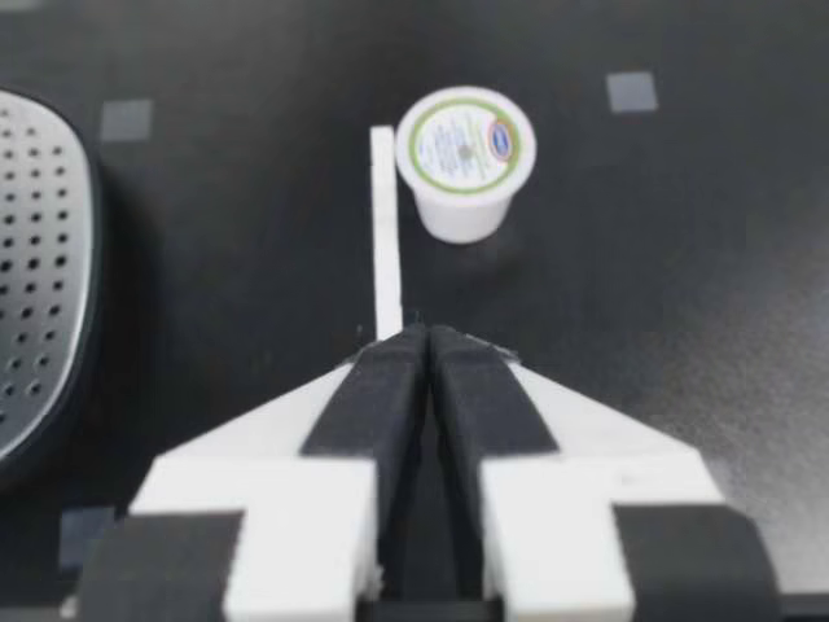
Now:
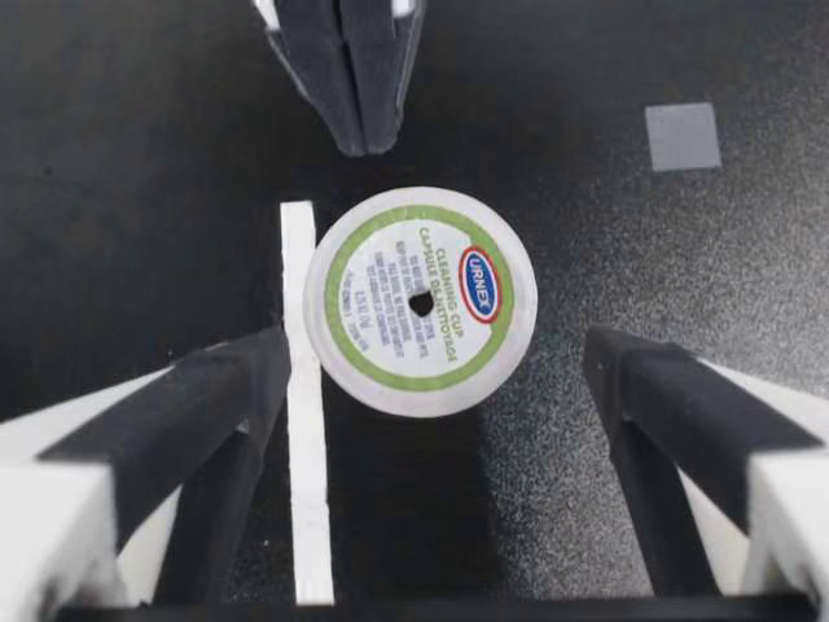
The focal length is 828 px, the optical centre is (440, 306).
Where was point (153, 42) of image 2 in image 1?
[293, 34]
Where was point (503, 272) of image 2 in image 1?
[515, 134]
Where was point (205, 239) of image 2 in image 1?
[323, 148]
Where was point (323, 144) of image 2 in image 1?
[400, 94]
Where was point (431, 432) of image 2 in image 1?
[468, 264]
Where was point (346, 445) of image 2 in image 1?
[412, 271]
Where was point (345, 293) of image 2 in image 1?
[419, 145]
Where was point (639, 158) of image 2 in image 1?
[603, 105]
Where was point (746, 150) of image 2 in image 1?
[674, 101]
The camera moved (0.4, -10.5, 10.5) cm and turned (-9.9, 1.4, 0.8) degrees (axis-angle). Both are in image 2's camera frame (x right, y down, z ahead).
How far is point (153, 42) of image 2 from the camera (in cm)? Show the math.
Match in image 1: (293, 34)
Lens distortion: small
Without the rotation = (293, 34) rotated by (9.9, -1.4, -0.8) degrees = (255, -135)
Disparity in y = -135 - 42 = -177 px
Pixels from centre = -135 - 306 = -441 px
Depth = (focal length · move down - pixels from centre · move ahead) / disparity = (828 · (-10.5) - (-441) · 10.5) / (-177) = (-8694 - (-4630.5)) / (-177) = -4063.5 / (-177) = 23.0 cm
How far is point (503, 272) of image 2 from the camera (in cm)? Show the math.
Match in image 1: (515, 134)
Lens distortion: small
Without the rotation = (515, 134) rotated by (9.9, -1.4, -0.8) degrees = (494, -23)
Disparity in y = -23 - 272 = -295 px
Pixels from centre = -23 - 306 = -329 px
Depth = (focal length · move down - pixels from centre · move ahead) / disparity = (828 · (-10.5) - (-329) · 10.5) / (-295) = (-8694 - (-3454.5)) / (-295) = -5239.5 / (-295) = 17.8 cm
